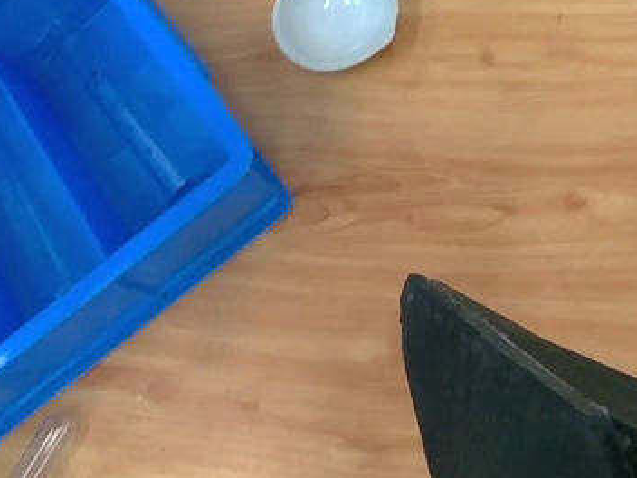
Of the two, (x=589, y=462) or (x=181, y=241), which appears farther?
(x=181, y=241)

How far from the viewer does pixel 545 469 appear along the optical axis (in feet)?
0.318

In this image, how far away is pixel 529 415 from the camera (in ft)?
0.330

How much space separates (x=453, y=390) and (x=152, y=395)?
12.37 inches

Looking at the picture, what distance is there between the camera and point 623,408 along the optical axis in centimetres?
9.0

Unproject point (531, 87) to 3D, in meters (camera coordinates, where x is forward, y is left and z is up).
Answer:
(0.399, -0.101, 0.074)

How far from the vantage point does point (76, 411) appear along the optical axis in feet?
1.383

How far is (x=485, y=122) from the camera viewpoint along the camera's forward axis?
0.401 m

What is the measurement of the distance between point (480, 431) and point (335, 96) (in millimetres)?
325

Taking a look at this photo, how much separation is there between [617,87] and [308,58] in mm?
146

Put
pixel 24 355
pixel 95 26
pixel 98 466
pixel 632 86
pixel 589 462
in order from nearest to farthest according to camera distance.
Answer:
1. pixel 589 462
2. pixel 24 355
3. pixel 632 86
4. pixel 98 466
5. pixel 95 26

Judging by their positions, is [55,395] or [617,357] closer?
[617,357]

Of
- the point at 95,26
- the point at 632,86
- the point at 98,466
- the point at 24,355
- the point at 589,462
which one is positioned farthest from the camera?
the point at 95,26

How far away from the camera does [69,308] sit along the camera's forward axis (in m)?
0.341

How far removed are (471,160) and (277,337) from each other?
0.130 m

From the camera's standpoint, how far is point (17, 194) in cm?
45.4

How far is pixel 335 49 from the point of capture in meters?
0.413

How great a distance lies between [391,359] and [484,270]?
0.060 m

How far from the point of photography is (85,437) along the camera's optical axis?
41.8 cm

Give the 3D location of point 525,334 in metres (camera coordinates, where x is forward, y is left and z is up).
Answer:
(0.118, -0.028, -0.013)

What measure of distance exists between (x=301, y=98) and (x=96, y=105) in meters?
0.121

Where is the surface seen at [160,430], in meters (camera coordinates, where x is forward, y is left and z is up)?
(0.409, 0.084, -0.101)

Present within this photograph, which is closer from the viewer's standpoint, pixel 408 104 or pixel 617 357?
pixel 617 357
